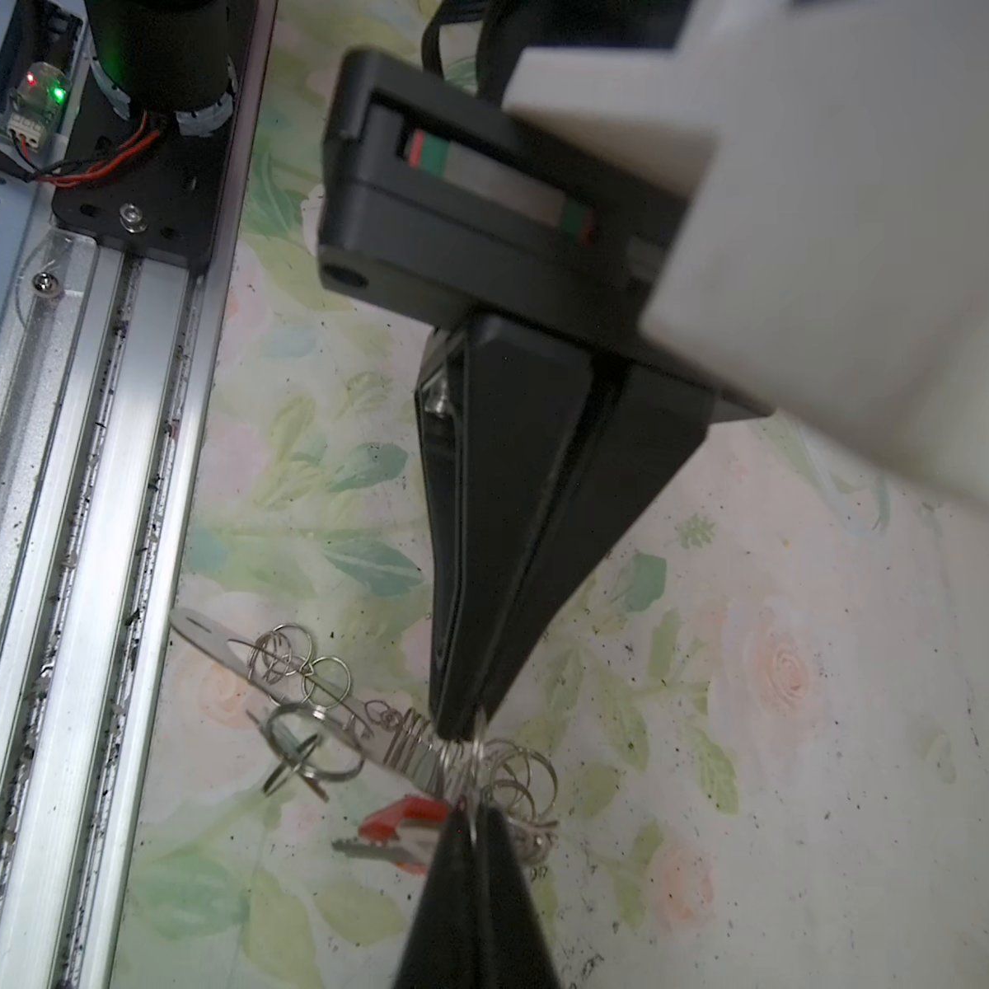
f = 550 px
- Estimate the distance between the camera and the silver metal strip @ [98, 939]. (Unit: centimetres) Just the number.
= 22
